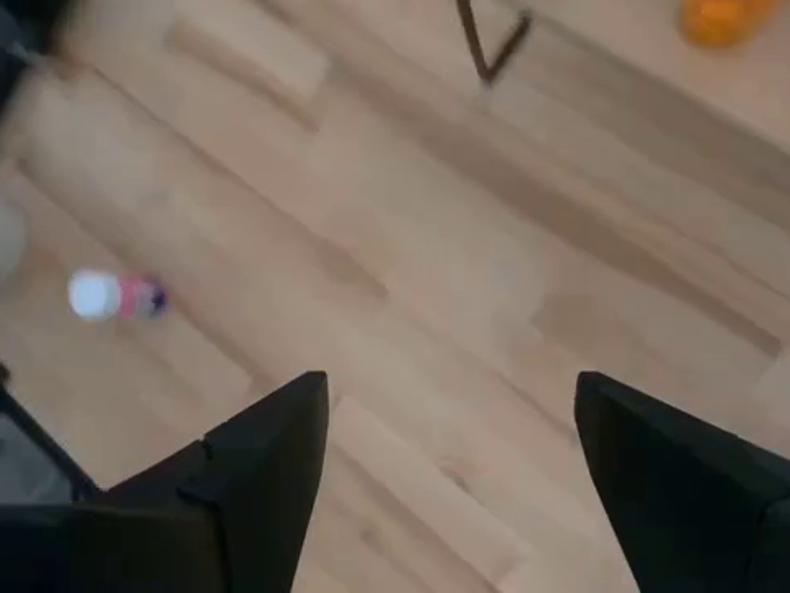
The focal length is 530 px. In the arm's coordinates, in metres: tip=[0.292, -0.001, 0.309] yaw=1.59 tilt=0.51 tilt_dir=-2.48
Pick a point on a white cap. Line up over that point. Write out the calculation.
White cap: pixel (94, 294)
Spot straight below the gripper: (552, 344)
Error right in the picture: about -0.360 m
Error up in the picture: about 0.039 m
Picture right, in the arm's axes = (cos(yaw), sin(yaw)) = (cos(1.59), sin(1.59)) = (-0.019, 1.000)
Picture up, in the arm's axes = (-sin(yaw), cos(yaw)) = (-1.000, -0.019)
Move = error right * picture right + error up * picture up = -0.360 * (-0.019, 1.000) + 0.039 * (-1.000, -0.019) = (-0.032, -0.361) m
Target = tip + move = (0.292, -0.001) + (-0.032, -0.361) = (0.260, -0.362) m
Distance to move = sqrt((-0.032)^2 + (-0.361)^2) = 0.362 m
Lined up to begin with (within 0.02 m)? 0.362 >= 0.02, so no
